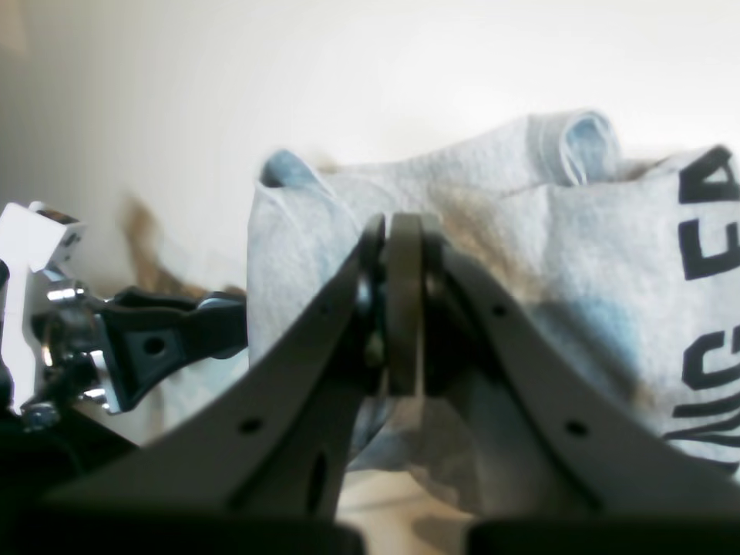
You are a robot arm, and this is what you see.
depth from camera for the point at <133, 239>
37.0 cm
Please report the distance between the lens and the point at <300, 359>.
7.3 cm
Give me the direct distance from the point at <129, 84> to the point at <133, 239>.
12.4 cm
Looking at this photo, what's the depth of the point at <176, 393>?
36.0 cm
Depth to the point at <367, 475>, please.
25.9 cm
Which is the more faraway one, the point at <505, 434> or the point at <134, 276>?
the point at <134, 276>
